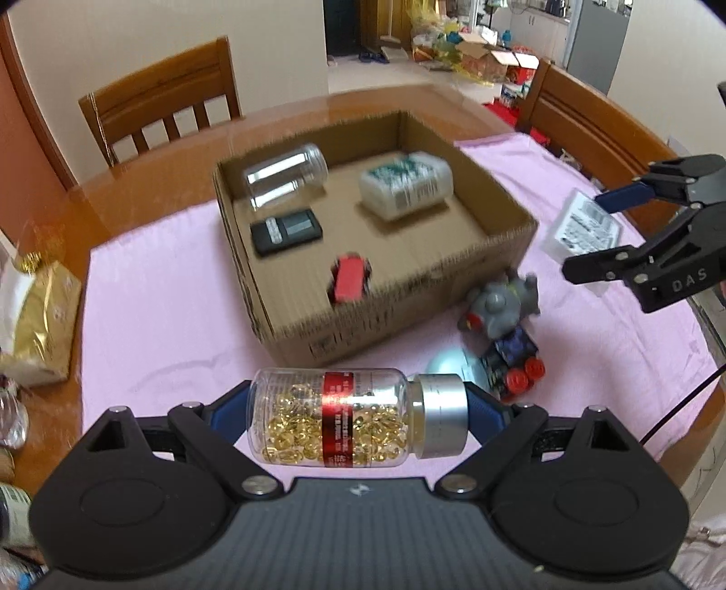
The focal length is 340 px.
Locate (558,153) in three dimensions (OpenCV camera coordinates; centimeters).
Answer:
(39.9, -30.4, 54.1)

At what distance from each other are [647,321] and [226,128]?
27.49 inches

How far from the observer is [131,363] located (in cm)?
27.4

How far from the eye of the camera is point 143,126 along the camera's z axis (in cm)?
60.4

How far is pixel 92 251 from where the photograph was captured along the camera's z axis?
35.6cm

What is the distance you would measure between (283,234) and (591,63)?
222.9 cm

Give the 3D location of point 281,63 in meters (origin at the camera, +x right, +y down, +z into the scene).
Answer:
(-0.461, -1.438, 1.602)

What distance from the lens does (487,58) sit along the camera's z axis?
224.7 cm

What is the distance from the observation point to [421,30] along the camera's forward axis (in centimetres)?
266.1

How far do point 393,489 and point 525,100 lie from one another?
733 millimetres

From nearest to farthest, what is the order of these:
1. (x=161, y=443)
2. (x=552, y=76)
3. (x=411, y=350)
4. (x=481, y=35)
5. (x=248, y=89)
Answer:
1. (x=161, y=443)
2. (x=411, y=350)
3. (x=552, y=76)
4. (x=248, y=89)
5. (x=481, y=35)

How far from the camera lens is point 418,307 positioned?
0.27m

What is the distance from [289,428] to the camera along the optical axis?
4.48 inches

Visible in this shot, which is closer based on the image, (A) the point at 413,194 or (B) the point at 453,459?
(B) the point at 453,459

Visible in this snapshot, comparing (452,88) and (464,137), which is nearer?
(464,137)

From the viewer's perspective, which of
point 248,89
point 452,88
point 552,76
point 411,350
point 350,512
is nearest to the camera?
point 350,512

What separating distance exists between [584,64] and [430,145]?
204.5 cm

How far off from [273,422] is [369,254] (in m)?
0.23

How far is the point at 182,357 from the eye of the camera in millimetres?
279

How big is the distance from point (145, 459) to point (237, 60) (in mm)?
2113

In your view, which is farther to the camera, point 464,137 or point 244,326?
point 464,137

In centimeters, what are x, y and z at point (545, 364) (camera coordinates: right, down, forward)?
(17.1, 5.4, 27.3)

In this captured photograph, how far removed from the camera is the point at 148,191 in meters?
0.42
